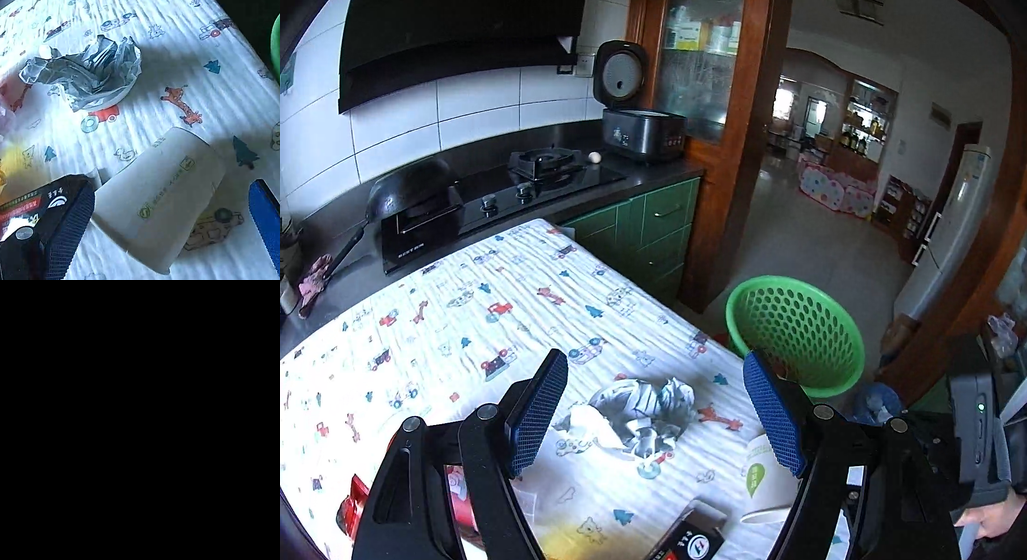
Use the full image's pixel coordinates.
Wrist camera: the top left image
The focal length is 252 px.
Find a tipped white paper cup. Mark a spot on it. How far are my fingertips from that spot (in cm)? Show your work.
Where the fingertips would meet: pixel (171, 187), depth ≈ 12.9 cm
Tipped white paper cup: pixel (160, 199), depth ≈ 14.2 cm
Ahead = object depth - fingertip depth = 14.2 - 12.9 = 1.3 cm
Right of the fingertips ≈ -0.6 cm
Down from the fingertips ≈ 1.1 cm
Distance = √(ahead² + right² + down²) = √(1.3² + (-0.6)² + 1.1²) = 1.8 cm
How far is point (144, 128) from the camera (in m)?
0.237
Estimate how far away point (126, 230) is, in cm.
12.9
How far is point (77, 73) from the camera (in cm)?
20.4
